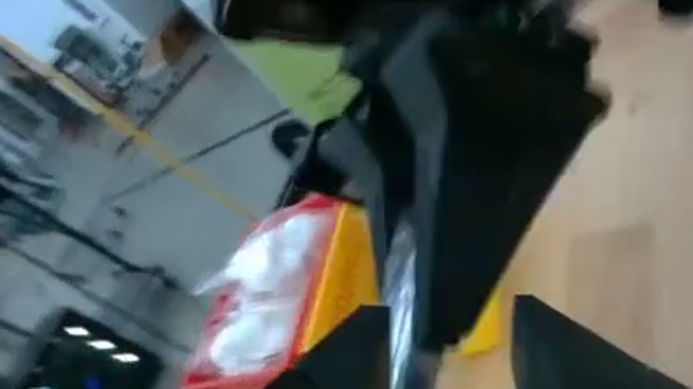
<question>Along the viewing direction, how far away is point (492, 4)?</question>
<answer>roughly 14.3 cm</answer>
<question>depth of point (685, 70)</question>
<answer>roughly 34.2 cm</answer>
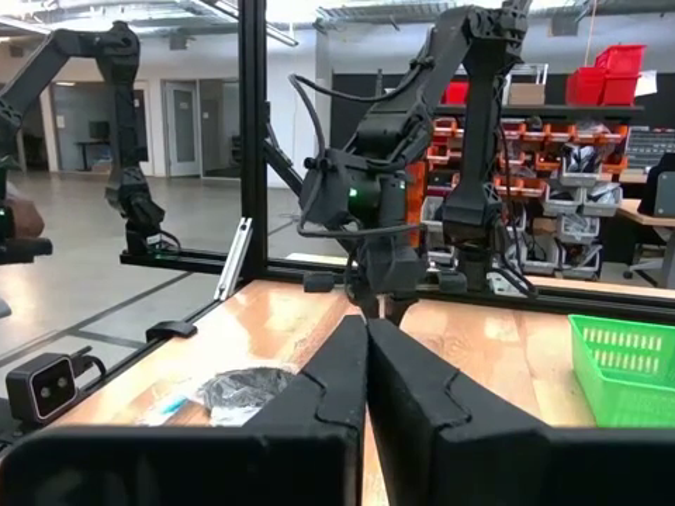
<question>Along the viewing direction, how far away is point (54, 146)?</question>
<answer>roughly 474.4 cm</answer>
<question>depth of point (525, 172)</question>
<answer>roughly 217.5 cm</answer>
